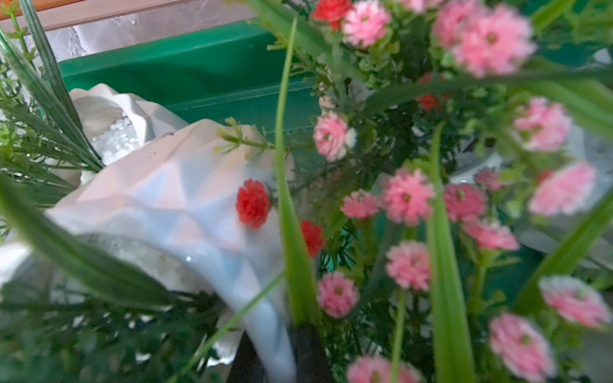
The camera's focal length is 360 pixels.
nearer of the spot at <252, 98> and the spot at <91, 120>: The spot at <91, 120>
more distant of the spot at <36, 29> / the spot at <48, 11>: The spot at <48, 11>
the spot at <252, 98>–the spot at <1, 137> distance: 0.149 metres
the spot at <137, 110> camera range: 0.175 metres
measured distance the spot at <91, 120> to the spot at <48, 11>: 0.239 metres
